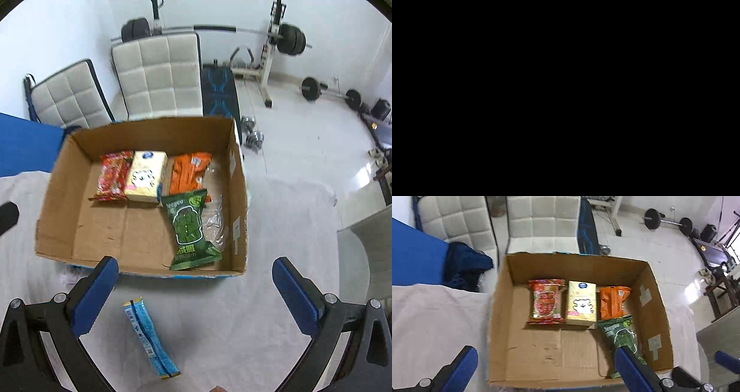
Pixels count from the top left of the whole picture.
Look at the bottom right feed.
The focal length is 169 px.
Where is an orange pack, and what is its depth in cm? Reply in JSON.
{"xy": [614, 302], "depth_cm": 36.6}
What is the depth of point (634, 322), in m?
0.39
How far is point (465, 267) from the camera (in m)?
0.75
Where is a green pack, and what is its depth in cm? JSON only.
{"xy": [622, 339], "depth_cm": 32.6}
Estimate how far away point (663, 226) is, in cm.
181.6
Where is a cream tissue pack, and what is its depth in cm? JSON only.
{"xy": [581, 303], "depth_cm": 36.0}
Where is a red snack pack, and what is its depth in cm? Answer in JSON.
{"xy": [546, 302], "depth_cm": 37.3}
